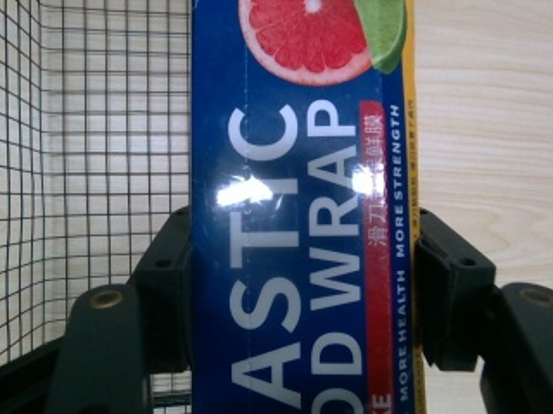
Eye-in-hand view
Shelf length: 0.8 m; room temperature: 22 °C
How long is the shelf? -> 0.8 m
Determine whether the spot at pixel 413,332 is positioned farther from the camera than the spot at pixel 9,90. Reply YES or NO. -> NO
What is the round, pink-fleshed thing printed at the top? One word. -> Grapefruit
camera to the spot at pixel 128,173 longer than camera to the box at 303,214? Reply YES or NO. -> YES
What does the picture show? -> A black gripper holds a blue box of plastic food wrap, with a black wire basket to the left and a light wood-grain surface below.
